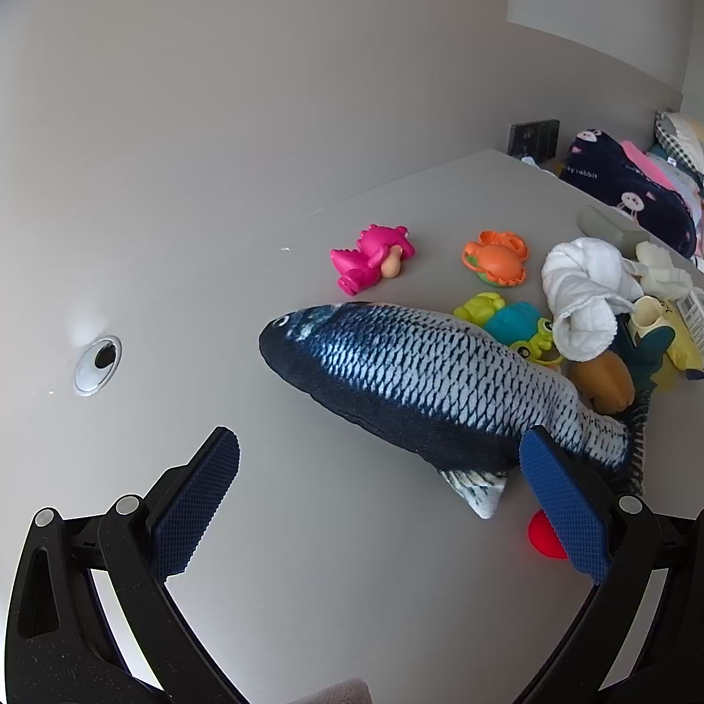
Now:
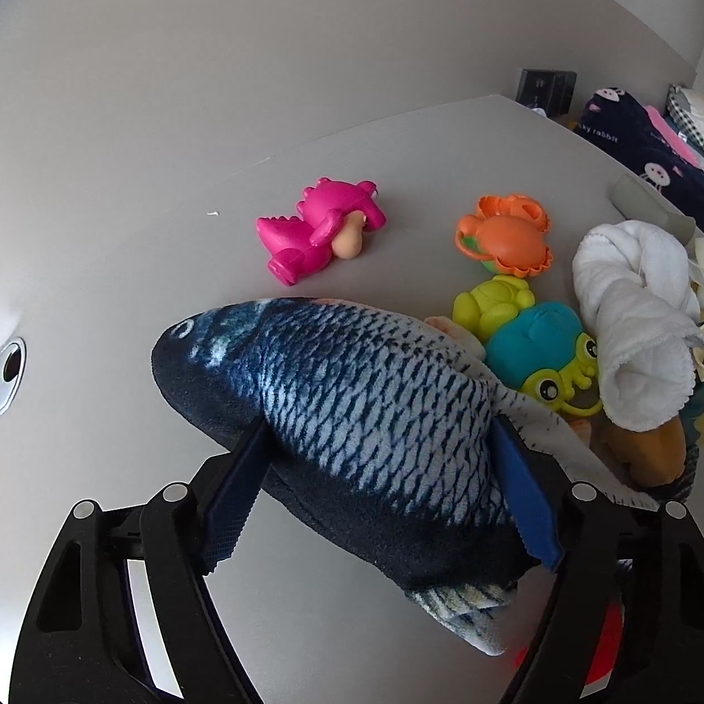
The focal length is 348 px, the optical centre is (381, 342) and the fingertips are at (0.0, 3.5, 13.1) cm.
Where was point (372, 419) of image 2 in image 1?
[406, 363]
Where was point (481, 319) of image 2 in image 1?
[473, 317]
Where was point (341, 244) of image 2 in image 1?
[387, 267]
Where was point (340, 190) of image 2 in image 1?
[384, 231]
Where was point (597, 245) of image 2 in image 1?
[557, 257]
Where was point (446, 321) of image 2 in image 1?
[451, 315]
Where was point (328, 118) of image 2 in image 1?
[369, 177]
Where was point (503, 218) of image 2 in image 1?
[495, 246]
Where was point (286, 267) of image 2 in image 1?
[353, 280]
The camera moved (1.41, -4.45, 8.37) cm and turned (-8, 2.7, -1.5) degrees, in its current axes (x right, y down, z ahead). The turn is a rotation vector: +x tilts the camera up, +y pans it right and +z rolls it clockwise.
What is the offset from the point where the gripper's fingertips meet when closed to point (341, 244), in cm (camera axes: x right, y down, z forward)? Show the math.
In image 1: (387, 267)
Lens distortion: small
With the camera's turn undone = (387, 267) rotated by (8, -2.7, 1.5) degrees = (373, 214)
Shift in x = 373 − 341 = 32 px
Pixels from centre = 373 − 381 = -8 px
Depth = (focal length × move right − pixels from centre × move ahead) ÷ shift = (348 × 1.41 − (-8) × 8.37) ÷ 32 = (490.68 − (-66.96)) ÷ 32 = 557.64 ÷ 32 = 17.4 cm
Right of the camera ≈ -2.1 cm
Down from the camera ≈ -5.1 cm
From the fingertips = (right, down, depth) − fingertips = (-2.1, -5.1, 17.4) − (0.0, 3.5, 13.1) = (-2.1, -8.6, 4.3) cm
Between the fingers? no
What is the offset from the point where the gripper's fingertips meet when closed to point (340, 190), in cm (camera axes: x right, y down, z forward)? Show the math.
In image 1: (384, 231)
Lens distortion: too large to triangulate
Estimated depth ≈ 15.8 cm
Right of the camera ≈ -2.0 cm
Down from the camera ≈ -7.5 cm
From the fingertips = (right, down, depth) − fingertips = (-2.0, -7.5, 15.8) − (0.0, 3.5, 13.1) = (-2.0, -11.0, 2.7) cm
Between the fingers? no
